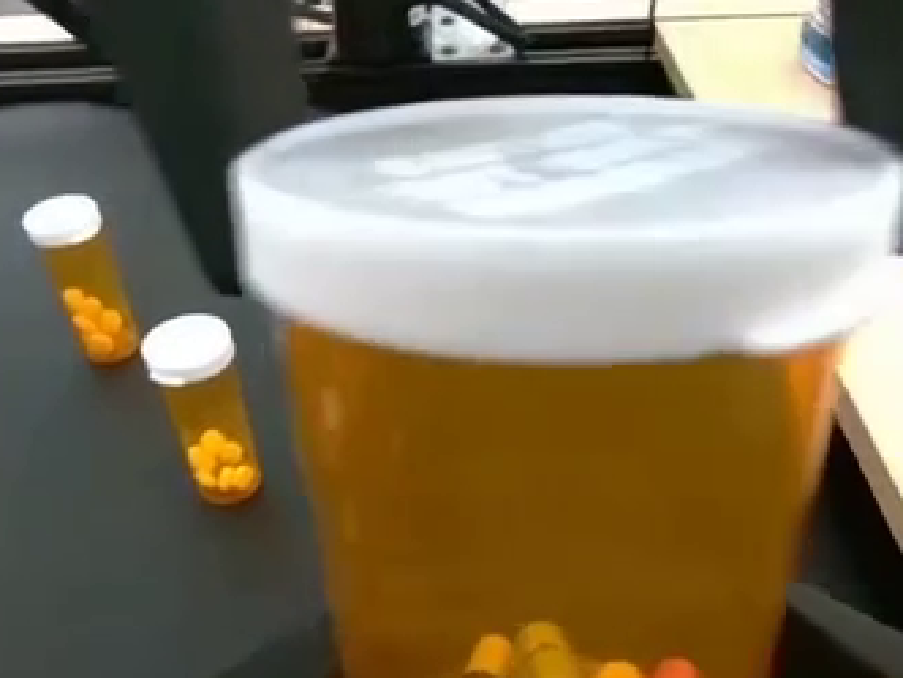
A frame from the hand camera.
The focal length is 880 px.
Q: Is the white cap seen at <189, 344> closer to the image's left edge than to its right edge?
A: yes
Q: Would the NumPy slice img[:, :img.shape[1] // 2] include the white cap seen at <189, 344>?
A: yes
